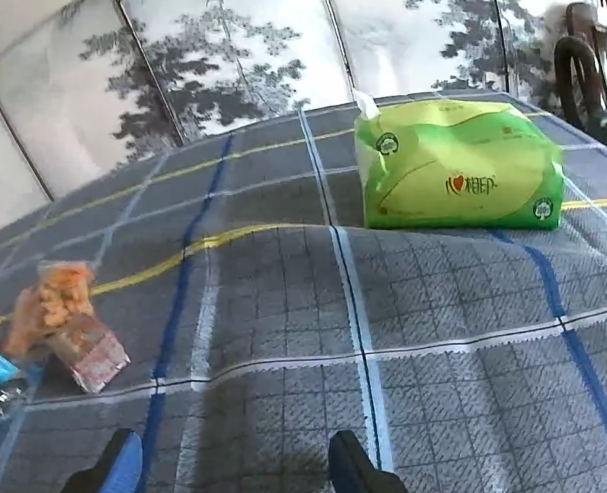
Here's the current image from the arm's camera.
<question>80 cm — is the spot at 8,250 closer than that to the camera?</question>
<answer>Yes.</answer>
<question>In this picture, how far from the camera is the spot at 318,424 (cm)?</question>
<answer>13.3 cm.</answer>
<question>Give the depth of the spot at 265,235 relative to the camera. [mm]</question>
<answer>235 mm.</answer>
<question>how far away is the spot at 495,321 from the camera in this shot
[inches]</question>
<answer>6.3 in.</answer>
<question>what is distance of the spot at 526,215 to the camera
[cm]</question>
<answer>20.5 cm.</answer>
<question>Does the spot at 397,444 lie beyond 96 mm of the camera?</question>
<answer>Yes.</answer>
